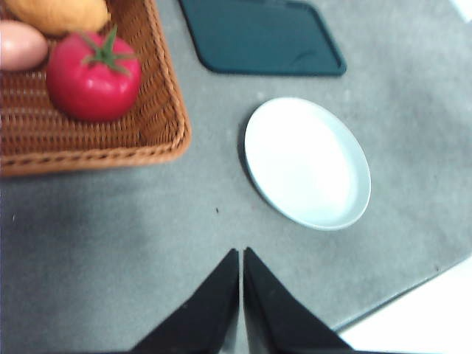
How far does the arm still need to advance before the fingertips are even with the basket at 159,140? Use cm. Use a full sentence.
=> To be level with the basket at 159,140, the gripper must still advance 20.9 cm.
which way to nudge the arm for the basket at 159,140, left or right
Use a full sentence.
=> In the photo, the basket at 159,140 is found to the left of the gripper.
